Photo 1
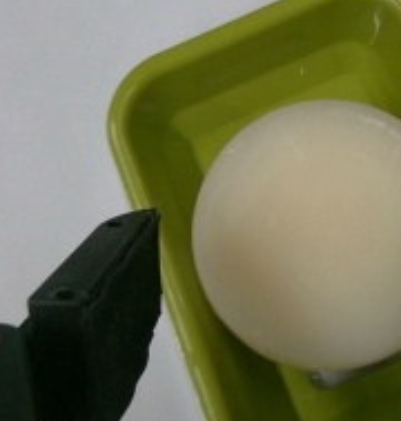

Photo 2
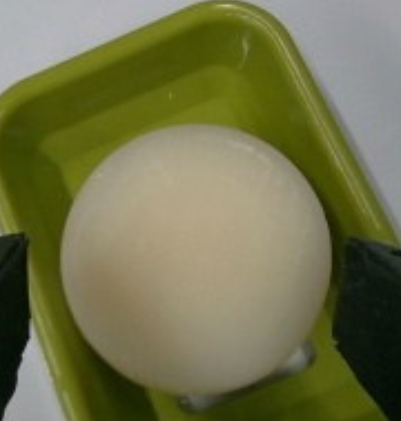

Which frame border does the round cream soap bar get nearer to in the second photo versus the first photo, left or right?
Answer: left
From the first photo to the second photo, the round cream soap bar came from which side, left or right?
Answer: right
